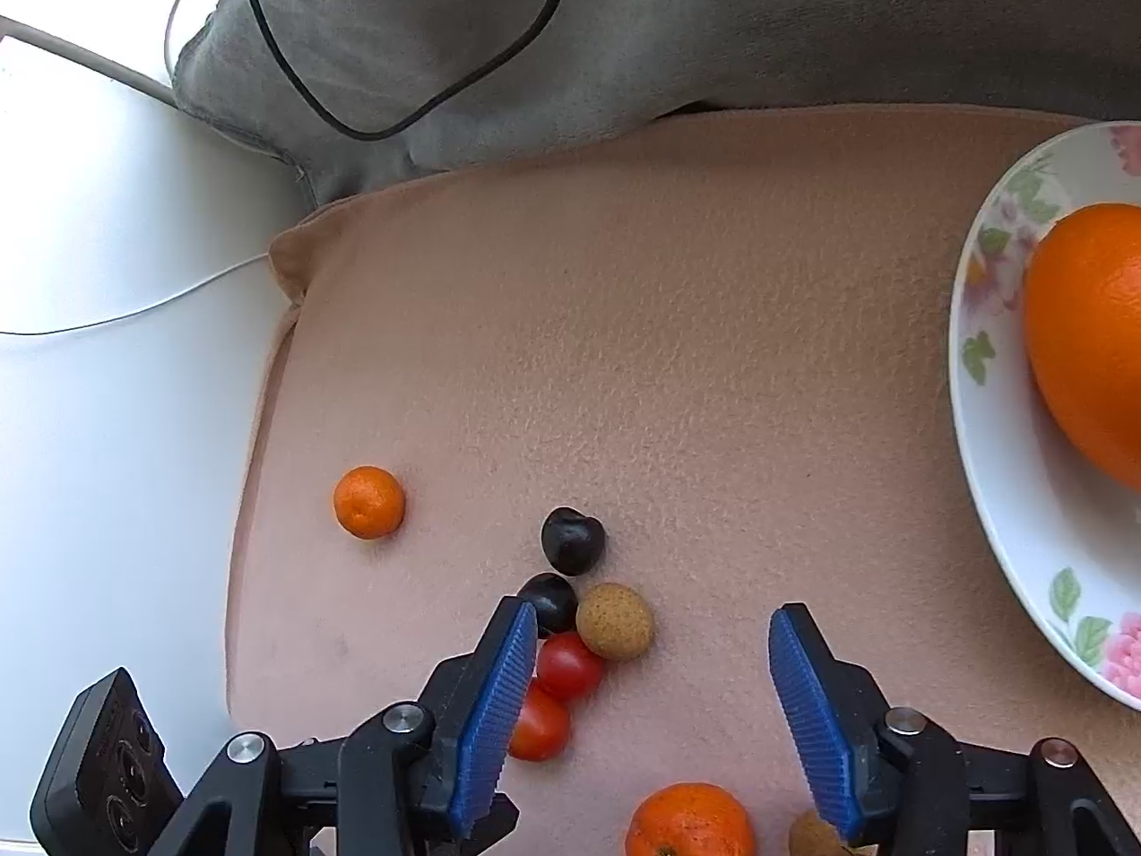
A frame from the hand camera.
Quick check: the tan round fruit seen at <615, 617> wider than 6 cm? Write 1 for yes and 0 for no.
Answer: 0
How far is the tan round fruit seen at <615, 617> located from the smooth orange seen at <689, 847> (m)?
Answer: Roughly 0.077 m.
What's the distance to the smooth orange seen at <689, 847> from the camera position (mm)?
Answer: Roughly 132 mm.
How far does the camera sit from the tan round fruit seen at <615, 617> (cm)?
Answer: Roughly 17.2 cm.
